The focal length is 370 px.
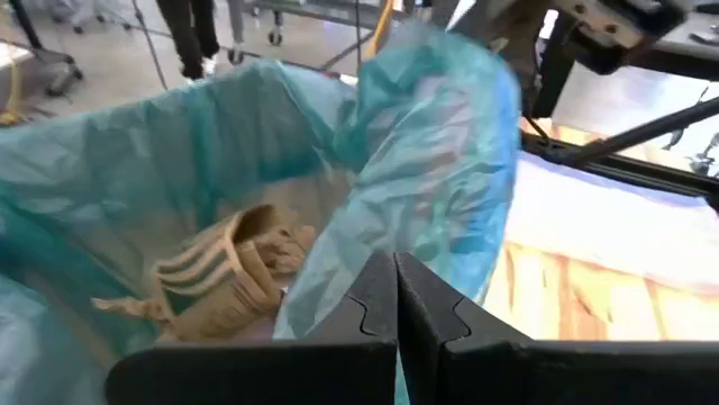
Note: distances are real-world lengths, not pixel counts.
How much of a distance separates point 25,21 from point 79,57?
0.327m

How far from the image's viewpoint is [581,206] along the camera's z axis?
54.7 centimetres

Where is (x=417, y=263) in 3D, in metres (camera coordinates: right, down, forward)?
(0.014, 0.015, 0.093)

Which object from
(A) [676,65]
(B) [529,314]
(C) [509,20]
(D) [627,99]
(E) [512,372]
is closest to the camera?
(E) [512,372]

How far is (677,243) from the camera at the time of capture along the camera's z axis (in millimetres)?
495

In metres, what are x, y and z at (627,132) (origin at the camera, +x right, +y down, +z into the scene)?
(0.412, -0.115, 0.559)

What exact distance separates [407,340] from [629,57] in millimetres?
204

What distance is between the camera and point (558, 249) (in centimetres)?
48.0

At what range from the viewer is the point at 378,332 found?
0.060 metres

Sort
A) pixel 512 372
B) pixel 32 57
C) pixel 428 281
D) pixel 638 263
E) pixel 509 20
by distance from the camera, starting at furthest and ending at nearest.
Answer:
pixel 32 57 → pixel 638 263 → pixel 509 20 → pixel 428 281 → pixel 512 372

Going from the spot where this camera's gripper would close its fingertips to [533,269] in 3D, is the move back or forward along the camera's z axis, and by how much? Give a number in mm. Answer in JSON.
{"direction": "forward", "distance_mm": 343}

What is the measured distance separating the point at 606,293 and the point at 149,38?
3629 mm

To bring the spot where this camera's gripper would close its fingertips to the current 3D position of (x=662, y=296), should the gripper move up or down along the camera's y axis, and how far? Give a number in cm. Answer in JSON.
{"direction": "down", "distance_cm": 8.9}

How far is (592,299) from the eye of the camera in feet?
1.387

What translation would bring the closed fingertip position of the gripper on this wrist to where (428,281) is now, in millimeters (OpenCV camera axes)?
(5, -2, -28)

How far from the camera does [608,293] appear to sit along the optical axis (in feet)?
1.416

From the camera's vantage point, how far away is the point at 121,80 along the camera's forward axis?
8.011ft

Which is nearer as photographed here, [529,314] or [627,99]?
[529,314]

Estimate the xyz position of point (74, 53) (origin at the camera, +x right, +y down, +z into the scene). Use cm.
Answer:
(-215.7, -114.3, 269.8)

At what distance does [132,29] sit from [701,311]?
4039mm

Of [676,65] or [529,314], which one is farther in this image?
[676,65]

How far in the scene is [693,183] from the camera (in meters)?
0.574

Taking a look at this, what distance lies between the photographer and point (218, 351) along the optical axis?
0.112 feet

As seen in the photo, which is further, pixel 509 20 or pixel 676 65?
pixel 676 65

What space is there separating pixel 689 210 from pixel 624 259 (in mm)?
189

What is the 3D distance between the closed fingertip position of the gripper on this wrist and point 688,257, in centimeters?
56.4

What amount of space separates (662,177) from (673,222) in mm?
102
